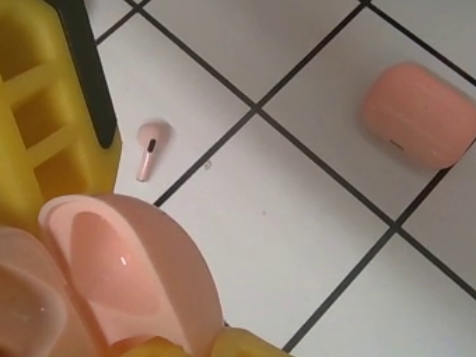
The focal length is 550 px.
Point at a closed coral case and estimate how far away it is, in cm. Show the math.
Pixel: (420, 112)
Endpoints: (371, 84), (467, 148)
Size in the image = √((467 − 371)² + (148 − 84)²) = 115 px
Actual size ≈ 6.0 cm
Distance from the camera = focal length × actual size ÷ size in the image = 550 × 6.0 ÷ 115 = 28.7 cm
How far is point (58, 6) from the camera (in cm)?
9.1
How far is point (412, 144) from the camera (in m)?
0.29
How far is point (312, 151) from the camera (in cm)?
30.9
